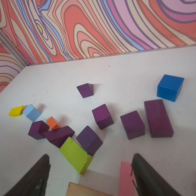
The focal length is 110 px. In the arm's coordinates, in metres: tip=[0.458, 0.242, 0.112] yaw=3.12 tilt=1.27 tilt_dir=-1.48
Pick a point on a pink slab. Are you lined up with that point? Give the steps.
Pink slab: pixel (125, 178)
Where the gripper would land if lowered straight down: (114, 183)
Error right in the image ≈ 0.020 m
Error up in the image ≈ -0.001 m
Image right, in the arm's axes = (cos(yaw), sin(yaw)) = (cos(3.12), sin(3.12)) = (-1.000, 0.022)
Image up, in the arm's axes = (-sin(yaw), cos(yaw)) = (-0.022, -1.000)
Move = error right × image right + error up × image up = 0.020 × (-1.000, 0.022) + (-0.001) × (-0.022, -1.000) = (-0.020, 0.001) m
Goal = tip + move = (0.458, 0.242) + (-0.020, 0.001) = (0.438, 0.243) m
Distance to move = √((-0.020)² + 0.001²) = 0.02002 m
Lined up (within 0.02 m)? 0.02002 ≥ 0.02, so no
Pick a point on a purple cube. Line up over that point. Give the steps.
Purple cube: pixel (89, 139)
Where the gripper would land if lowered straight down: (114, 183)
Error right in the image ≈ -0.029 m
Error up in the image ≈ 0.052 m
Image right, in the arm's axes = (cos(yaw), sin(yaw)) = (cos(3.12), sin(3.12)) = (-1.000, 0.022)
Image up, in the arm's axes = (-sin(yaw), cos(yaw)) = (-0.022, -1.000)
Move = error right × image right + error up × image up = -0.029 × (-1.000, 0.022) + 0.052 × (-0.022, -1.000) = (0.028, -0.053) m
Goal = tip + move = (0.458, 0.242) + (0.028, -0.053) = (0.486, 0.189) m
Distance to move = √(0.028² + (-0.053)²) = 0.060 m
Lined up to begin with (within 0.02 m)? 0.060 ≥ 0.02, so no
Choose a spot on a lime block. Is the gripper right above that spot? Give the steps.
Lime block: pixel (76, 155)
Where the gripper would land if lowered straight down: (114, 183)
Error right in the image ≈ -0.060 m
Error up in the image ≈ 0.038 m
Image right, in the arm's axes = (cos(yaw), sin(yaw)) = (cos(3.12), sin(3.12)) = (-1.000, 0.022)
Image up, in the arm's axes = (-sin(yaw), cos(yaw)) = (-0.022, -1.000)
Move = error right × image right + error up × image up = -0.060 × (-1.000, 0.022) + 0.038 × (-0.022, -1.000) = (0.059, -0.039) m
Goal = tip + move = (0.458, 0.242) + (0.059, -0.039) = (0.517, 0.203) m
Distance to move = √(0.059² + (-0.039)²) = 0.071 m
Lined up (within 0.02 m)? 0.071 ≥ 0.02, so no
